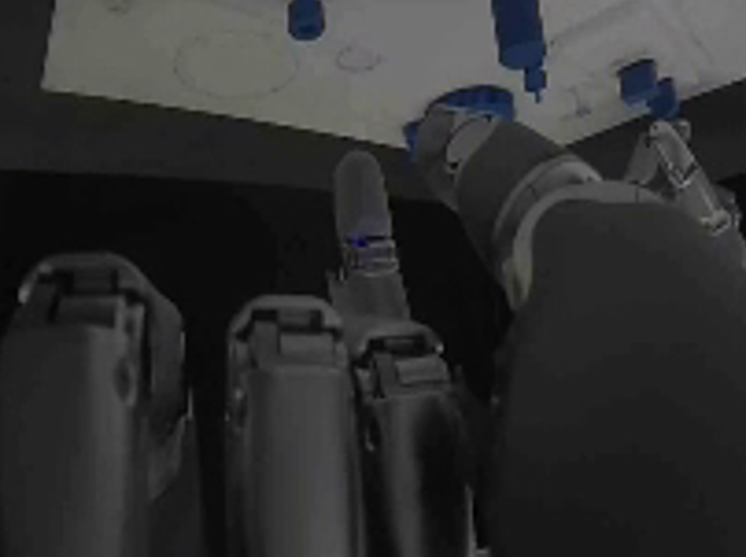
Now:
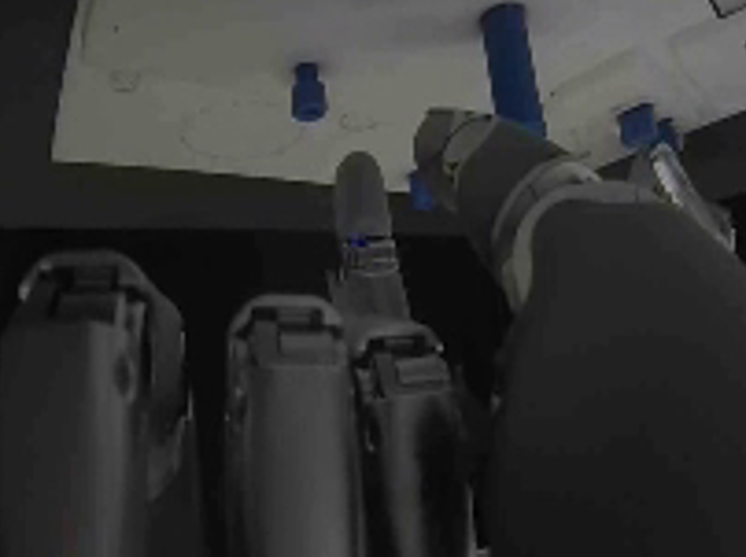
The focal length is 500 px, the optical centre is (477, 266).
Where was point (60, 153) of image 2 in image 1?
[52, 80]
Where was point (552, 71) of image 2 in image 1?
[555, 13]
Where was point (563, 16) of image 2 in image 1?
out of view
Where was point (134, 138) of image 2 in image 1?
[128, 68]
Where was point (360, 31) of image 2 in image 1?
out of view
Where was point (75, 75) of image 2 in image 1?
out of view
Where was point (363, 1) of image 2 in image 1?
out of view
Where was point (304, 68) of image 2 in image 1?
out of view
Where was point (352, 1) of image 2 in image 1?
out of view
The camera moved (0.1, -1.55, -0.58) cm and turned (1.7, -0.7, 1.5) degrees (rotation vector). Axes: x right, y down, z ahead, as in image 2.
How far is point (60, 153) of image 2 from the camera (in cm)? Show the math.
In image 1: (52, 80)
Lens distortion: too large to triangulate
Estimated depth ≈ 19.7 cm
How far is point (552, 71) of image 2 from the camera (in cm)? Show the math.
In image 1: (555, 13)
Lens distortion: too large to triangulate
Estimated depth ≈ 24.8 cm
